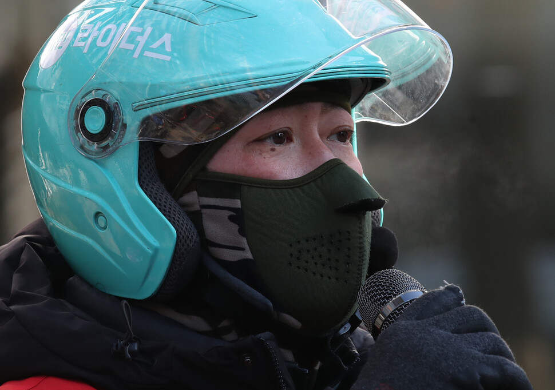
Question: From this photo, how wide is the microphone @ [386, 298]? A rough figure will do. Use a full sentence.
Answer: The breadth of the microphone @ [386, 298] is about 0.05 m.

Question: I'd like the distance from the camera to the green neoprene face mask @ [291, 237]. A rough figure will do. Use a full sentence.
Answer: Looking through the camera, the green neoprene face mask @ [291, 237] is about 0.72 m away.

